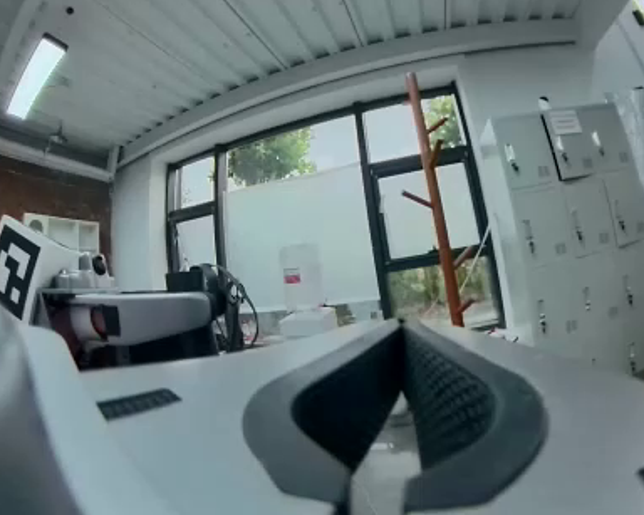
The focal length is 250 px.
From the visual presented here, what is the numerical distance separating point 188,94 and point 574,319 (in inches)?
145.87

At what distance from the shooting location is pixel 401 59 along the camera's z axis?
159.0 centimetres

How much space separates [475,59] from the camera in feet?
4.600

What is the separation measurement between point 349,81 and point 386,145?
2.191 feet

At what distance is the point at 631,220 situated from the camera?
0.747 metres

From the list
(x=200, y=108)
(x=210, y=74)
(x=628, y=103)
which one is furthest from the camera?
(x=200, y=108)

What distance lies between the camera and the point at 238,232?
2.728 metres

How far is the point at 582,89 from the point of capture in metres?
1.036

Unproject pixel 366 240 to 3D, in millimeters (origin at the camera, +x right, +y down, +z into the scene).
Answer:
(375, -138, 2186)

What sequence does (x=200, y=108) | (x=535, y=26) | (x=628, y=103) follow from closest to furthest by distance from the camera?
(x=628, y=103) → (x=535, y=26) → (x=200, y=108)

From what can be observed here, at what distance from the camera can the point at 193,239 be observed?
310.7 centimetres

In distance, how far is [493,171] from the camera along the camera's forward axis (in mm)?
1244

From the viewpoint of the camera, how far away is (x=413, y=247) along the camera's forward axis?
2.052m

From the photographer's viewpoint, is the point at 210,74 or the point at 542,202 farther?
the point at 210,74

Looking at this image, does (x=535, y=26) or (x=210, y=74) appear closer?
(x=535, y=26)

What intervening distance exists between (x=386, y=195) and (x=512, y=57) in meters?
1.698

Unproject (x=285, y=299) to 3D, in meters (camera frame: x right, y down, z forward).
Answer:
(-0.250, 0.290, 1.859)

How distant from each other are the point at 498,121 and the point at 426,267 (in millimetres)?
1322

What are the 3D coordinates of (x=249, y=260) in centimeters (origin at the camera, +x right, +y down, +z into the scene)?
(-73.5, 4.5, 269.7)

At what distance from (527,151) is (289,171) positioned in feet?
6.926

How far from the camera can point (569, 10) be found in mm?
776

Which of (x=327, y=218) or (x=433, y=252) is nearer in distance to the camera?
(x=433, y=252)

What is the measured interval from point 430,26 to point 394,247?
6.398 feet
